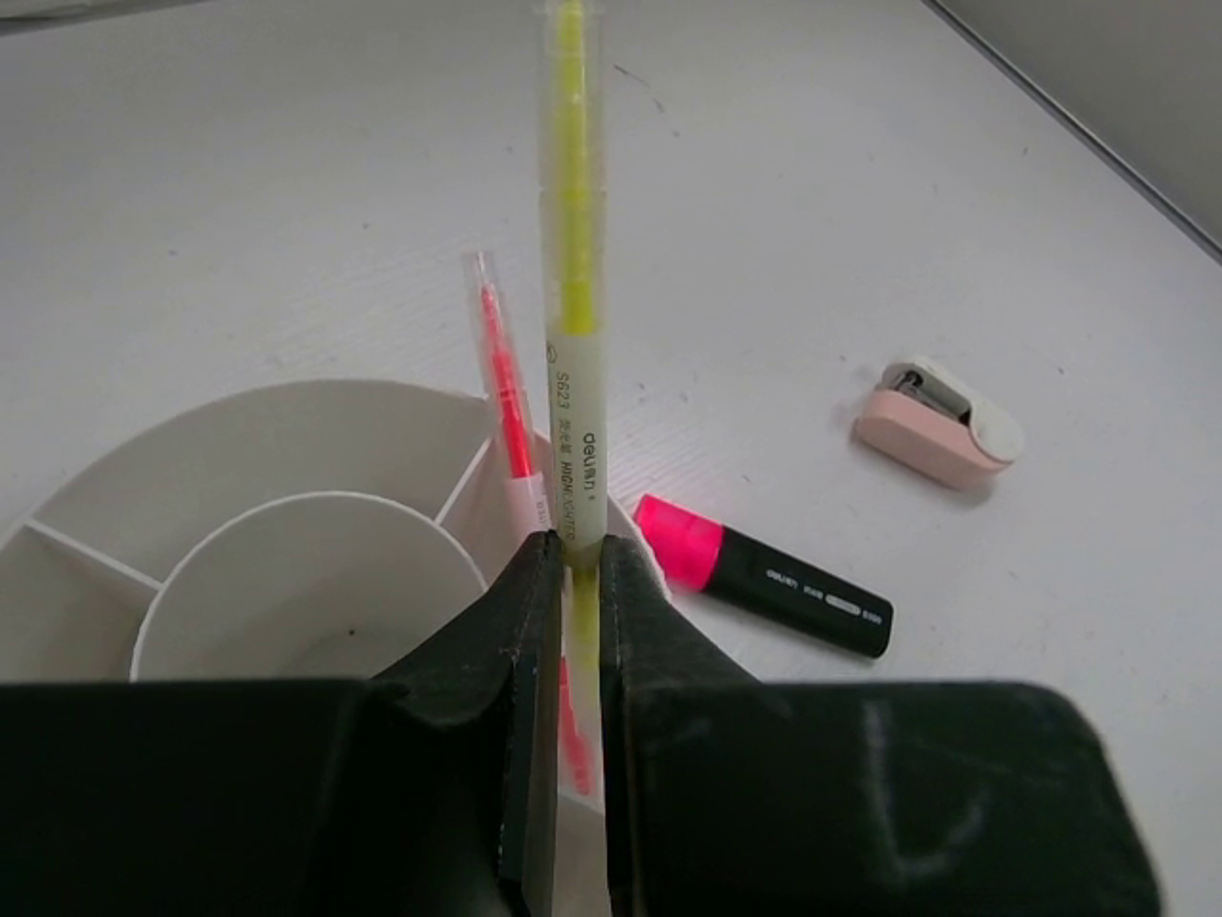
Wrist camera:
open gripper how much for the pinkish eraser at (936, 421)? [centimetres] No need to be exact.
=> 4 centimetres
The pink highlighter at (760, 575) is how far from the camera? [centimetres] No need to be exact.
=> 27 centimetres
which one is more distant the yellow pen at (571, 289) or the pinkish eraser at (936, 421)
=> the pinkish eraser
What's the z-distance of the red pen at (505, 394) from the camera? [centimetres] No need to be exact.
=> 18 centimetres
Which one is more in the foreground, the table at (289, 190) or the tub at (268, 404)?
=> the tub
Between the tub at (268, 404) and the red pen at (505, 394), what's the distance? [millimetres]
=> 58 millimetres
